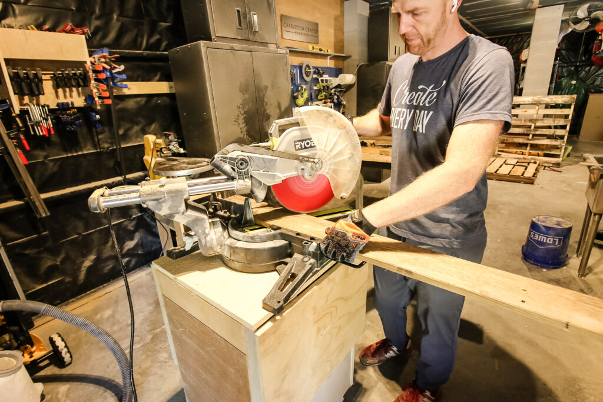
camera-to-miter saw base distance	1.04 m
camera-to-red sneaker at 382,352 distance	1.67 m
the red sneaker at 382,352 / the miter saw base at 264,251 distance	0.97 m
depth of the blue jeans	1.32 m
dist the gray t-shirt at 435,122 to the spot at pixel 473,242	0.43 m
